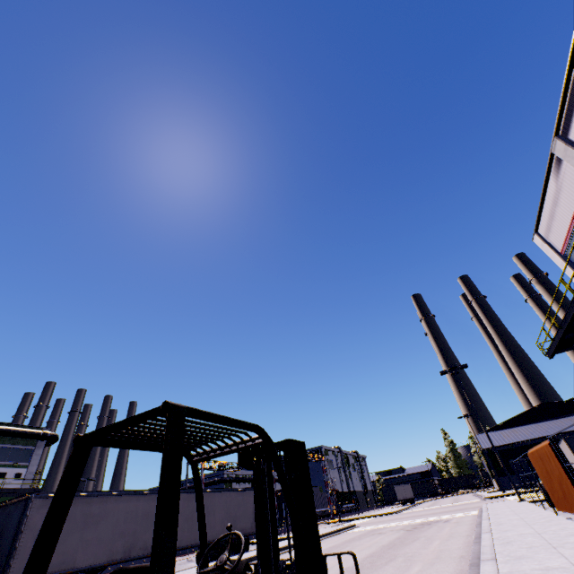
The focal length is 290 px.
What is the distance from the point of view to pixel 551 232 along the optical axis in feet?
63.3

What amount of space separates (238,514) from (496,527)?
16500 millimetres

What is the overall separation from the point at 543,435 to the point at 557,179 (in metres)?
43.0

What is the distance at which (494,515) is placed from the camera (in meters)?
15.0

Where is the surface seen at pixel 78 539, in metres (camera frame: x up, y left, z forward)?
(-11.10, 9.17, 12.62)

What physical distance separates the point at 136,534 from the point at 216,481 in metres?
50.8

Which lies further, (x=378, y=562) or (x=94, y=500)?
(x=94, y=500)

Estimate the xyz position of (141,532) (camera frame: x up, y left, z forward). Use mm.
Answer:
(-12653, 7518, 14805)

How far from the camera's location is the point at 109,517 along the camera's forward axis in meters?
13.9

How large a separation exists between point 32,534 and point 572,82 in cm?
2997

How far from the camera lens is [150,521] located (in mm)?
15375

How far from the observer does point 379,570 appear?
341 inches

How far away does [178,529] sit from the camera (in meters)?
16.5

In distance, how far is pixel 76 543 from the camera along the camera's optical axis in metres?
12.5

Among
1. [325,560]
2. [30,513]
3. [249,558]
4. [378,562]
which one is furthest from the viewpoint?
[249,558]

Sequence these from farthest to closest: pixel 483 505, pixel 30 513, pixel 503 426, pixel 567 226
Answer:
pixel 503 426 > pixel 483 505 > pixel 567 226 > pixel 30 513

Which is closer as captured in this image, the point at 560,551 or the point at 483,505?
the point at 560,551

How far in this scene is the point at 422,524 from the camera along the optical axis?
1988 centimetres

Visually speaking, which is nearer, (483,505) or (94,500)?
(94,500)

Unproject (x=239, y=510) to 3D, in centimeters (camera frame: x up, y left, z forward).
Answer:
(-1608, 345, 2062)

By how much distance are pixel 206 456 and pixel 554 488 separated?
1359cm

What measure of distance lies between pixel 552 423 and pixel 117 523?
58.4 metres

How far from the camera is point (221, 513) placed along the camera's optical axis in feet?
63.3
